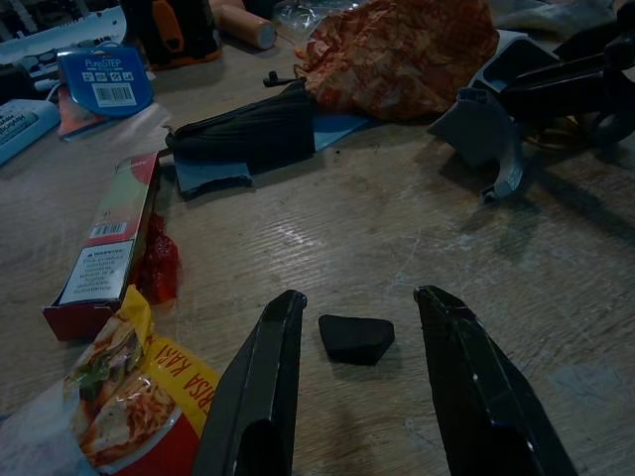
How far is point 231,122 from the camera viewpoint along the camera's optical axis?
27.7cm

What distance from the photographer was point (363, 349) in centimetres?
17.2

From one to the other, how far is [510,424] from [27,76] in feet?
1.658

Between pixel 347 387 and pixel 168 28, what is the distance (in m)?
0.406

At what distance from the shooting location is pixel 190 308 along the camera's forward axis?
0.692 ft

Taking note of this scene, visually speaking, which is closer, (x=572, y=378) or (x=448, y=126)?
(x=572, y=378)

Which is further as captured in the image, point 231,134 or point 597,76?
point 231,134

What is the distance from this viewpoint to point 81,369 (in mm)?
143

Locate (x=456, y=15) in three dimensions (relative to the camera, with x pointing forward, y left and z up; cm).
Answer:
(27.9, -9.3, 15.5)

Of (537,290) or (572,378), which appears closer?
(572,378)

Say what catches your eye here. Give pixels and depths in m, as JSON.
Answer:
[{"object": "small black scrap", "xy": [355, 336], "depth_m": 0.175}]

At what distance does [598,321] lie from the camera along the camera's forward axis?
0.175 m

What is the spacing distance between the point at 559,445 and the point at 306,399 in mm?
121

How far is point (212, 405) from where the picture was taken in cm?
7.1

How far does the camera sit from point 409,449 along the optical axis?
150 mm

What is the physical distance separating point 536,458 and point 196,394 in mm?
113

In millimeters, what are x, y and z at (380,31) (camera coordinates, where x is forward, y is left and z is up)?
(284, -42, 146)

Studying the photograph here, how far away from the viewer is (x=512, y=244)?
0.692 ft
